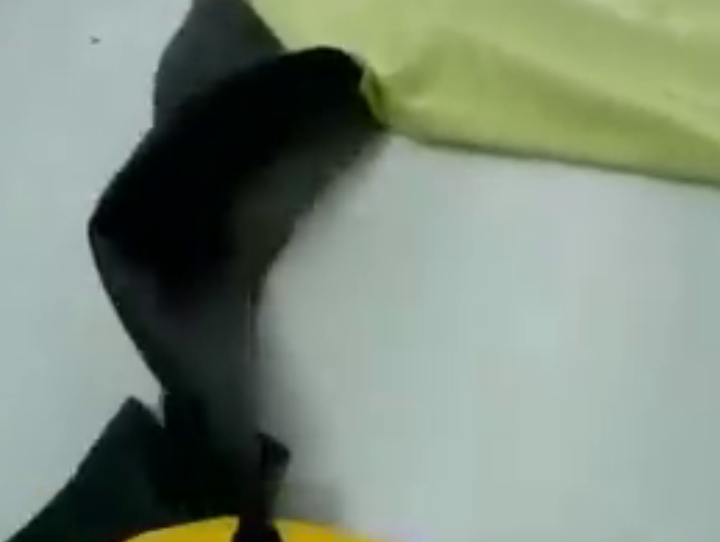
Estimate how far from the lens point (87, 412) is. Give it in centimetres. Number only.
19.4
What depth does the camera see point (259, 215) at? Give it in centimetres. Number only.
20.4
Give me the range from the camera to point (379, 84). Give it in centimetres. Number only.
20.5
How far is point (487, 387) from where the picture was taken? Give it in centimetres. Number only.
14.9
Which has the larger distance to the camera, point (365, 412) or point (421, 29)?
point (421, 29)
